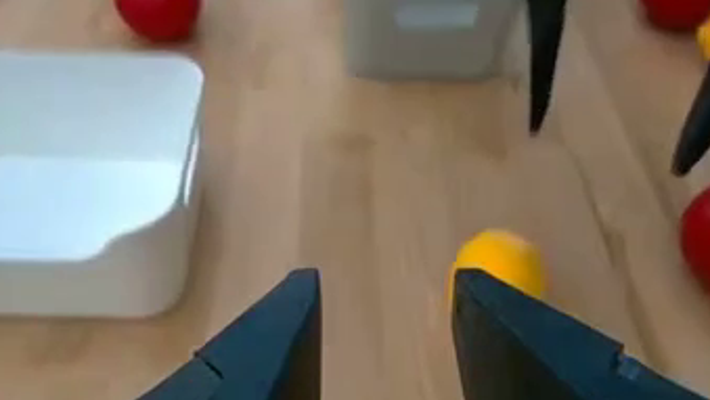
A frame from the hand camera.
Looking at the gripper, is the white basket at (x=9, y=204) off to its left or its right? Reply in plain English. To center on the white basket at (x=9, y=204), the arm must translate left.
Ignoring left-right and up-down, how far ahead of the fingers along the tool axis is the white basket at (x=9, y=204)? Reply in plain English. Only counting the approach direction, the white basket at (x=9, y=204) is forward of the fingertip plane by 11.6 in.
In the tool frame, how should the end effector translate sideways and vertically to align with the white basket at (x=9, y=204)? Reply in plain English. To line the gripper up with the white basket at (x=9, y=204) in its own frame, it should move 8.3 in left and 3.7 in down.
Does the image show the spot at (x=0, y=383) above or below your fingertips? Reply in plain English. The spot at (x=0, y=383) appears below the fingertips in the image.
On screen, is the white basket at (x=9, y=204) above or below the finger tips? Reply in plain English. The white basket at (x=9, y=204) appears above the finger tips in the picture.
